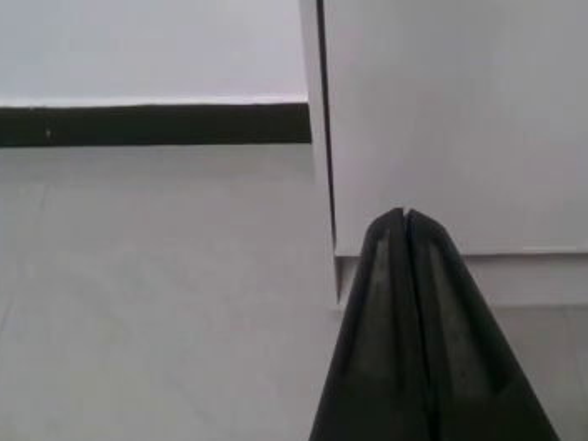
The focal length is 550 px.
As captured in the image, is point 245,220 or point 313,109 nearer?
point 313,109

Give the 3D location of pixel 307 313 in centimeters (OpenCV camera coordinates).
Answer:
(1.6, 11.7, 67.5)

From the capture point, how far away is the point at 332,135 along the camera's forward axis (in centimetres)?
40.9

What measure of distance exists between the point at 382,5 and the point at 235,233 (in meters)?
0.47

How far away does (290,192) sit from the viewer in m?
0.77

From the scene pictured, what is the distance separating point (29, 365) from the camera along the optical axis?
2.190 feet

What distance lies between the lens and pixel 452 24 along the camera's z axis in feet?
1.07

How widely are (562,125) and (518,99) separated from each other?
0.161 feet

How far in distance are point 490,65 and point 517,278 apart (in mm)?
380

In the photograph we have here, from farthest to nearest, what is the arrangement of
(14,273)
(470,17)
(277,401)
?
(14,273) > (277,401) > (470,17)

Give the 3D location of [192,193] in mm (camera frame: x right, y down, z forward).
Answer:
(-142, -36, 781)

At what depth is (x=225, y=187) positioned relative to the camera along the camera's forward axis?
78.3cm

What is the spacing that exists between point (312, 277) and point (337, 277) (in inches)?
3.72

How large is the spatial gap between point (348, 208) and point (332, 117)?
0.371 feet

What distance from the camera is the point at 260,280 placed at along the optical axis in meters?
0.70

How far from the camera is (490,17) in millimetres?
321

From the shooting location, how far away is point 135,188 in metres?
0.79

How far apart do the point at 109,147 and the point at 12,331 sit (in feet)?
0.95

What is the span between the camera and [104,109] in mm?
779

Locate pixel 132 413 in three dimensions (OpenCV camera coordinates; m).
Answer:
(-0.184, 0.220, 0.625)

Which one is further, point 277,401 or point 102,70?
point 102,70

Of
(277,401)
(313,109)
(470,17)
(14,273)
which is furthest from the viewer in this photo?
(14,273)
